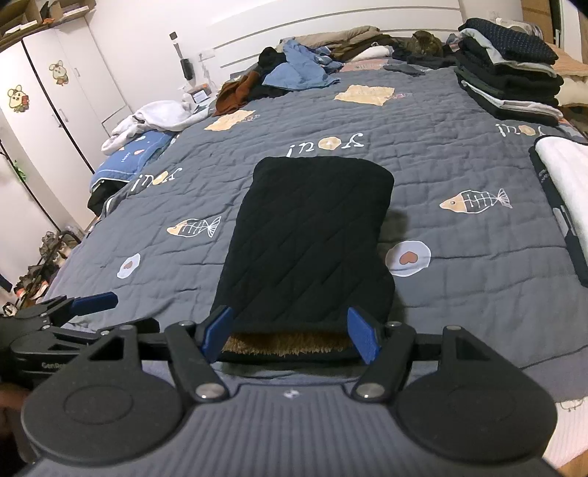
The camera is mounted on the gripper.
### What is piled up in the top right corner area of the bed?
A stack of folded clothes

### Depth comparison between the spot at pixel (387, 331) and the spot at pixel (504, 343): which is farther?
spot at pixel (504, 343)

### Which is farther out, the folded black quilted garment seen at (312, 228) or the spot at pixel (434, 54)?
spot at pixel (434, 54)

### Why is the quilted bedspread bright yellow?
The bedspread isn't yellow; it's grey.

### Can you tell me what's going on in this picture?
A gripper reaches over a bed with a grey patterned quilt, where a dark quilted item lies in the middle and folded and loose clothes are placed around it.

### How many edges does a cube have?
Twelve edges

